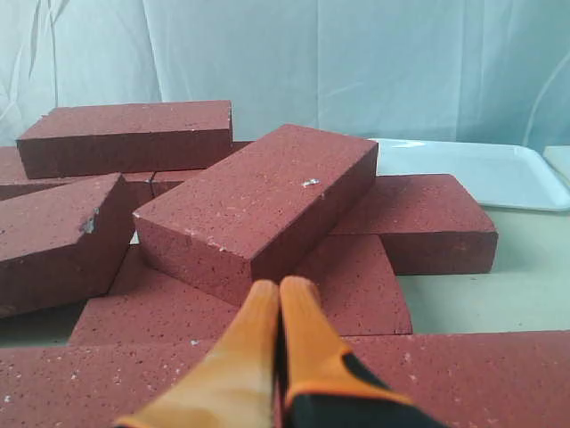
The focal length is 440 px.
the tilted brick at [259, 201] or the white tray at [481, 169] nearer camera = tilted brick
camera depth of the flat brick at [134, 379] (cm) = 27
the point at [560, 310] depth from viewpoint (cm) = 38
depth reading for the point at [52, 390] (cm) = 26
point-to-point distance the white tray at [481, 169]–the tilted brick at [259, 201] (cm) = 41
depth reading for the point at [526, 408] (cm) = 25
